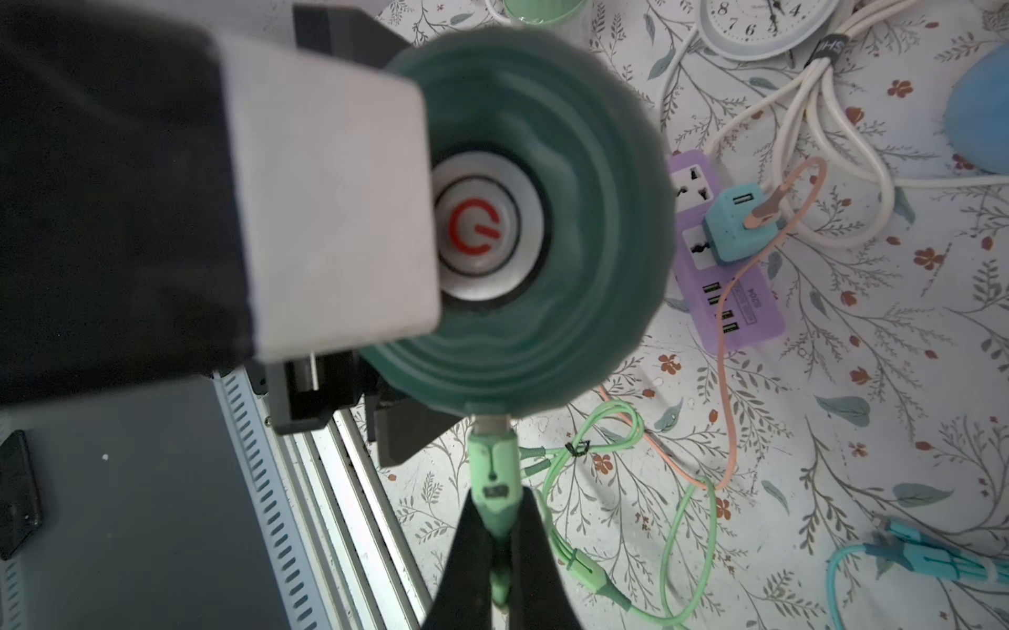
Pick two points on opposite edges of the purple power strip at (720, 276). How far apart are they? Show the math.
True size ~ 15.8 cm
Endpoints: (673, 156), (748, 345)
Size in pixels = sqrt((748 - 673)**2 + (345 - 156)**2) = 203 px
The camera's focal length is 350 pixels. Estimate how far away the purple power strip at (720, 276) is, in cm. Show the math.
Distance from the camera = focal length * true size / size in pixels = 350 * 15.8 / 203 = 27.2 cm
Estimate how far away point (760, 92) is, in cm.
32.8
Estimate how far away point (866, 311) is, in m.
0.271
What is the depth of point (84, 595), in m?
0.399
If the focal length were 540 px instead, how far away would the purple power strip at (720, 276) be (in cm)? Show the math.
Distance from the camera = focal length * true size / size in pixels = 540 * 15.8 / 203 = 42.0 cm
